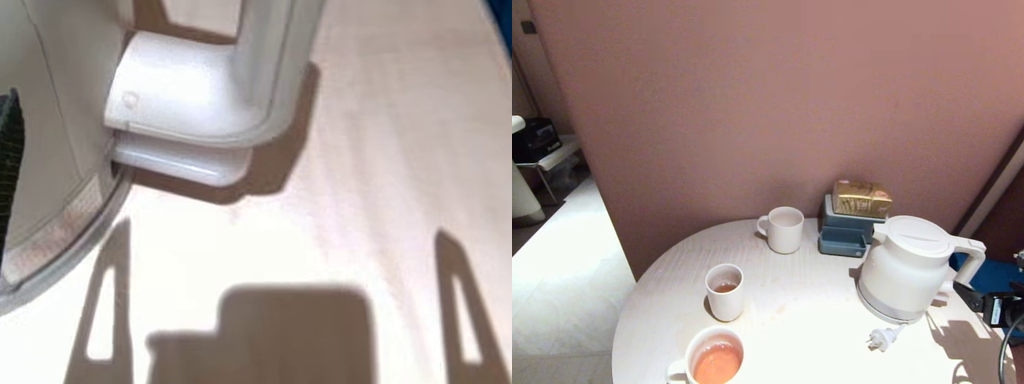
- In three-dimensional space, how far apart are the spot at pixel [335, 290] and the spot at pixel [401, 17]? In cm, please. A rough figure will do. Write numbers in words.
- Eleven centimetres.
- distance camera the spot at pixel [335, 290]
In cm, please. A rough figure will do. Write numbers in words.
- Twenty-four centimetres.
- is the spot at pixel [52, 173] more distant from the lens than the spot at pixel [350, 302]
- Nope.
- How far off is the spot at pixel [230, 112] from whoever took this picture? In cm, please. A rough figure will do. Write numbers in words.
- Seventeen centimetres.
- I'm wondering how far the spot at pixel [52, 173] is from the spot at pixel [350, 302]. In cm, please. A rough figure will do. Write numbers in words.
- Eleven centimetres.
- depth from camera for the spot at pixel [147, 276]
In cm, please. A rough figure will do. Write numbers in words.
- Twenty-three centimetres.
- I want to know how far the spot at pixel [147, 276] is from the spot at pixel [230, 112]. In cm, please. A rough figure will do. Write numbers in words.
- Eight centimetres.
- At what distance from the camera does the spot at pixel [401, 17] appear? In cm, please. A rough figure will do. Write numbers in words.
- Twenty-eight centimetres.
